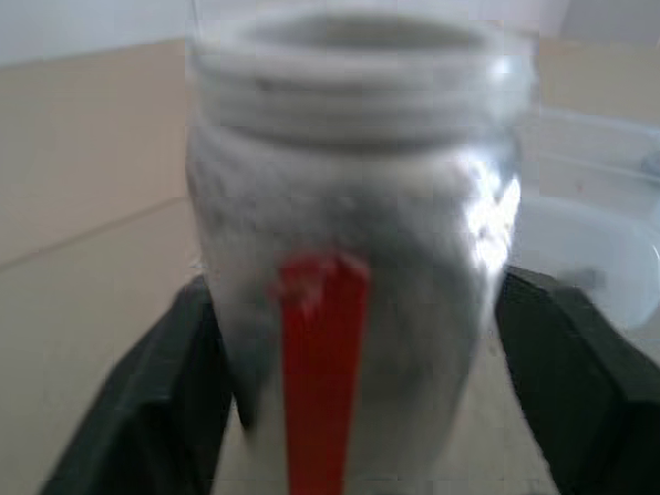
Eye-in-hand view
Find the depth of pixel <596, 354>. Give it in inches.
That's 2.5 inches.

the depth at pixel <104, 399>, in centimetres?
About 6.0 centimetres.

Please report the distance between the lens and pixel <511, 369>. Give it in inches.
3.3 inches from the camera.

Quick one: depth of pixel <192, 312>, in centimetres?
Roughly 6.9 centimetres.

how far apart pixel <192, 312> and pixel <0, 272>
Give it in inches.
Just about 6.5 inches.

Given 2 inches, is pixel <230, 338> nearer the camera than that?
no

